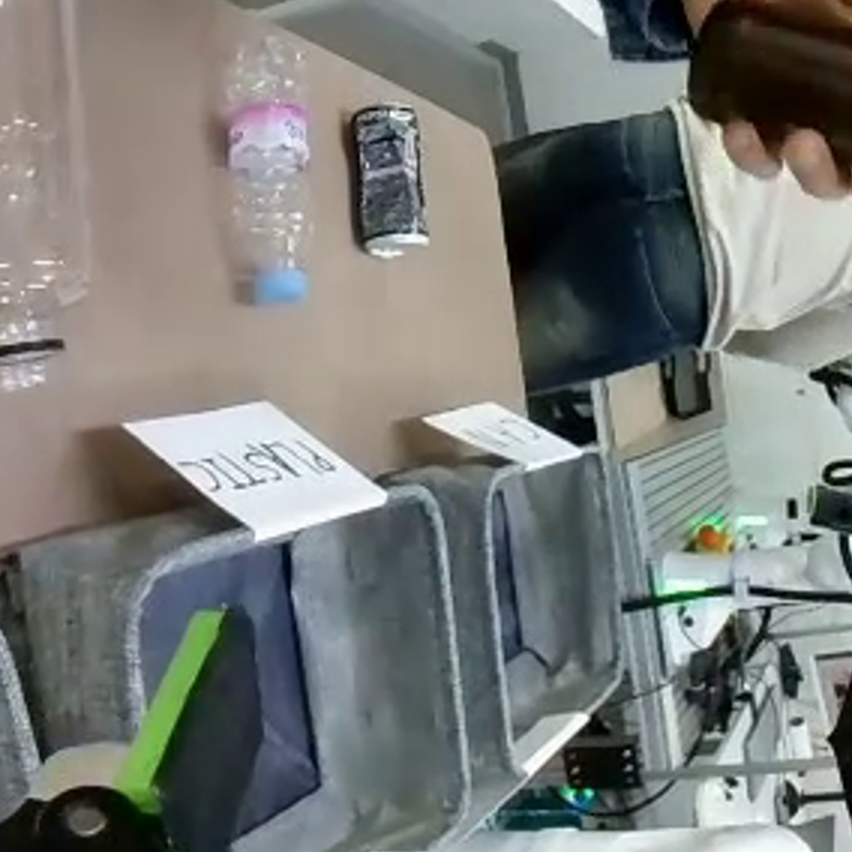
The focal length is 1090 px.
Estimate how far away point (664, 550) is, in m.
1.95
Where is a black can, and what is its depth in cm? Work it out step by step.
Pixel: (388, 136)
Opposite edges: (385, 105), (394, 255)
Size in the image = √((394 − 385)² + (255 − 105)²) = 150 px
True size ≈ 11.6 cm
Depth = focal length × true size / size in the image = 1090 × 11.6 / 150 = 84.3 cm
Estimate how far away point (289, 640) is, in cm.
65.7
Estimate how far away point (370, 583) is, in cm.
68.0
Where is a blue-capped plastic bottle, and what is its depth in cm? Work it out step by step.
Pixel: (268, 115)
Opposite edges: (232, 169), (307, 169)
Size in the image = 307 − 232 = 75 px
True size ≈ 4.7 cm
Depth = focal length × true size / size in the image = 1090 × 4.7 / 75 = 68.3 cm
